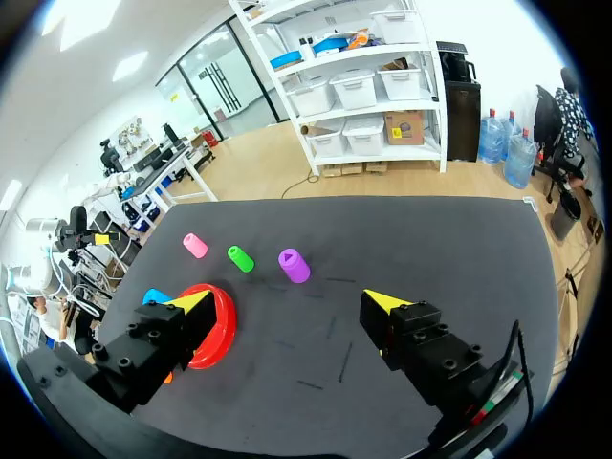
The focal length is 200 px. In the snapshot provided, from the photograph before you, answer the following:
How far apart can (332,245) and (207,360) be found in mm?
288

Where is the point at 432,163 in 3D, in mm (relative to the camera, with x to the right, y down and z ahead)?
(1086, -477, 1270)

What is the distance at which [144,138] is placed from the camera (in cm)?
324.0

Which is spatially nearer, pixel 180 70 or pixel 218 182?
pixel 218 182

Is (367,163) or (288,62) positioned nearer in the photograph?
(288,62)

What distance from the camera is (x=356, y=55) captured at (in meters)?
0.845

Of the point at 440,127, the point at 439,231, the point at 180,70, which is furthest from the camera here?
the point at 180,70

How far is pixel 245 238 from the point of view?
440mm

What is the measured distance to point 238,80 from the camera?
2990 millimetres

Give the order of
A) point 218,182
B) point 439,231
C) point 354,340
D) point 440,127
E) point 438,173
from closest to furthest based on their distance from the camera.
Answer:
point 354,340 → point 439,231 → point 440,127 → point 438,173 → point 218,182

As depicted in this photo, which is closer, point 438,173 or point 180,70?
point 438,173

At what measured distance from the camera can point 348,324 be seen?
23.9cm

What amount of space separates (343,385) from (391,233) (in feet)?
0.786

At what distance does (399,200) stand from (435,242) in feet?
0.365

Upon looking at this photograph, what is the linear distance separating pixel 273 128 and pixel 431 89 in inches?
104.64

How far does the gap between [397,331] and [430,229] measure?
27.3 cm

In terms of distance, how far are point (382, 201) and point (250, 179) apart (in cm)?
204.3

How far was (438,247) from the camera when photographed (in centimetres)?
25.0

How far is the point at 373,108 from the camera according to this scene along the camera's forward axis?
3.506 ft

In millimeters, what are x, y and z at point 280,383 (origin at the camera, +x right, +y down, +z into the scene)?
(-19, 218, 211)

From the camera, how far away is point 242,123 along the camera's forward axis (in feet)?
12.288

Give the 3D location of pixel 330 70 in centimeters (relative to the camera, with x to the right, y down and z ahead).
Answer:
(29.6, -126.8, 130.1)

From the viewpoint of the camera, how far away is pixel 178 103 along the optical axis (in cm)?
351.5
